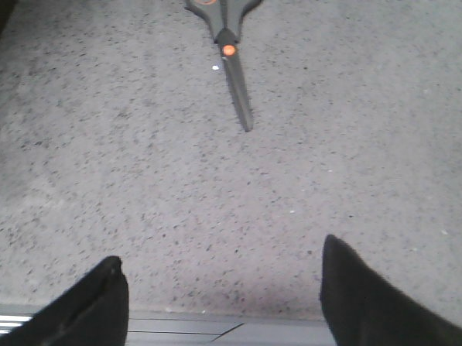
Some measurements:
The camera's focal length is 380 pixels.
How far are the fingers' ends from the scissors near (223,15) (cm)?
30.1cm.
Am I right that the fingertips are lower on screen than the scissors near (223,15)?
Yes.
